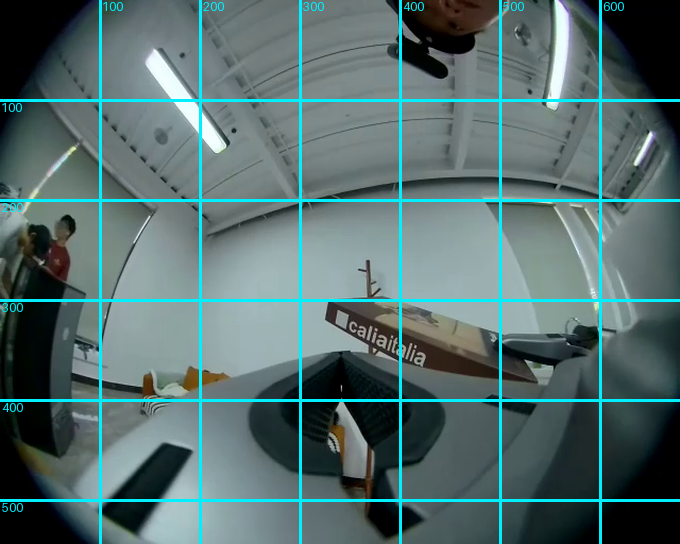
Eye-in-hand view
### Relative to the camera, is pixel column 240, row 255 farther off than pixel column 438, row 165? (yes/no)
yes

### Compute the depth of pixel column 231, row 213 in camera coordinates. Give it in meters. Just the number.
2.20

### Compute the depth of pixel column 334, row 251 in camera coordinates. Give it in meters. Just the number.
1.50

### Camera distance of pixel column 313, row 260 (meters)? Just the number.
1.52

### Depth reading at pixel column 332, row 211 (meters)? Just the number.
1.75

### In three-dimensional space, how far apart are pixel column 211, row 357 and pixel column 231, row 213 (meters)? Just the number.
2.09

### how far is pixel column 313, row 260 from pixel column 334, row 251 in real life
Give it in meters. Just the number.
0.21

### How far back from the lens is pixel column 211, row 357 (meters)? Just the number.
1.39

